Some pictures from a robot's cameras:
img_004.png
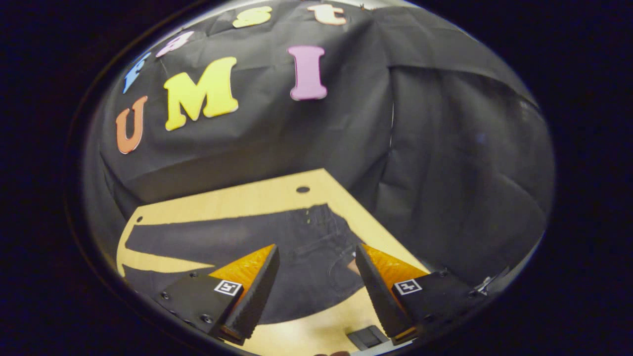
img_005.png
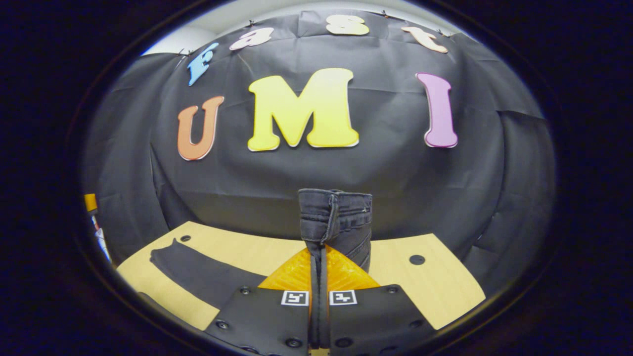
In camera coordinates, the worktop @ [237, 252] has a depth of 43.1 centimetres.
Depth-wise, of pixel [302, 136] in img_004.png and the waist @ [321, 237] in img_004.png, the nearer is the waist @ [321, 237] in img_004.png.
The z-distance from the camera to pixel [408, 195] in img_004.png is 79.4 centimetres.
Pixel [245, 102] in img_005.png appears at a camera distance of 42.7 centimetres.
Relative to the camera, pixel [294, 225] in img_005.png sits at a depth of 51.7 centimetres.
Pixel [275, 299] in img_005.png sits 5.6 centimetres from the camera.
